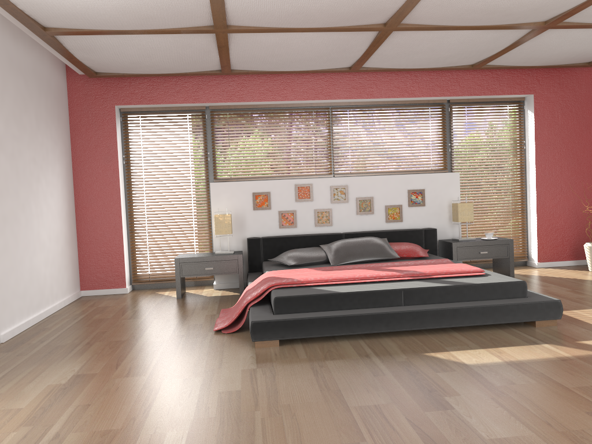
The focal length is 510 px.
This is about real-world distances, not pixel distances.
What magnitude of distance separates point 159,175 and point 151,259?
0.98m

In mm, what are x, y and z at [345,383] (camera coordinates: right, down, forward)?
(261, 849, 2704)

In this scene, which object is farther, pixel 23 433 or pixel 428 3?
pixel 428 3

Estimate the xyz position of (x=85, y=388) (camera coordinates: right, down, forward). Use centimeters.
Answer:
(-115, 91, 280)

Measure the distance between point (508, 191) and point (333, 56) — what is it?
2.95 meters

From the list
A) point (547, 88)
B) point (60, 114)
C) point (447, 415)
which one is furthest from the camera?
point (547, 88)

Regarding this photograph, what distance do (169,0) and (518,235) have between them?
501 cm

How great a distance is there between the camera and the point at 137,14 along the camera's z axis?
11.8 ft

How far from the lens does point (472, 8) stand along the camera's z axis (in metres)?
3.80

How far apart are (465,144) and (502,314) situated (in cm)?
326

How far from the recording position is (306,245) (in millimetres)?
5677

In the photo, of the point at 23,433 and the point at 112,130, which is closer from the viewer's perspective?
the point at 23,433

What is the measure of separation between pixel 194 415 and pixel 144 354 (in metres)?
1.15

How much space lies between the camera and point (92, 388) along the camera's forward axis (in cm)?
280

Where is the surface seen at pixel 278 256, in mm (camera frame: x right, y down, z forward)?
(-180, 351, 5235)

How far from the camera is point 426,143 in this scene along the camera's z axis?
626 cm

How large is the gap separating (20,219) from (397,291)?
3137mm

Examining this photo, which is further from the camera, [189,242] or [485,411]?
[189,242]

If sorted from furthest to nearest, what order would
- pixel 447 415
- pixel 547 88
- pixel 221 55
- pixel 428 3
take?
1. pixel 547 88
2. pixel 221 55
3. pixel 428 3
4. pixel 447 415

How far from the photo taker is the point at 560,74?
6198 mm

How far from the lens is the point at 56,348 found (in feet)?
11.9

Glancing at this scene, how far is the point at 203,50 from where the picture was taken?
464 centimetres

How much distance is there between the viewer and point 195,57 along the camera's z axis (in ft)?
15.8
